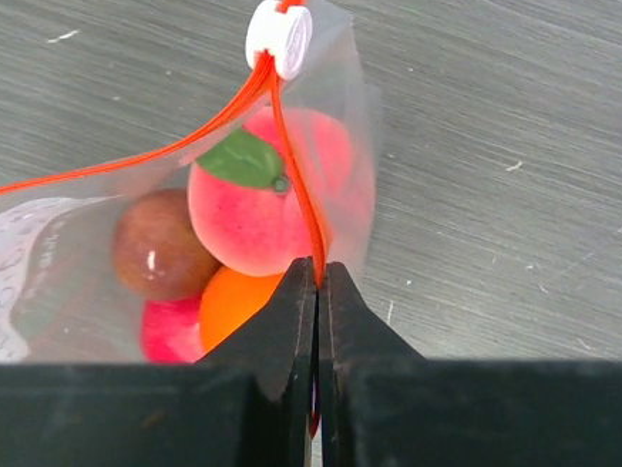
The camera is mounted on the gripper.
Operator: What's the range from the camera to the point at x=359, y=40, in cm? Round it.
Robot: About 40 centimetres.
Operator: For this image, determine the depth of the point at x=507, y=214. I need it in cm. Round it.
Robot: About 40 centimetres.
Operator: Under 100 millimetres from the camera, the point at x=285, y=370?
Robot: Yes.
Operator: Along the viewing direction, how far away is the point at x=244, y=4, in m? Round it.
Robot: About 0.40 metres.
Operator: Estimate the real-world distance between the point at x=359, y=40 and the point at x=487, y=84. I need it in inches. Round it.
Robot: About 4 inches.
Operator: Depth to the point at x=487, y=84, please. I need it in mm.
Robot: About 394 millimetres.
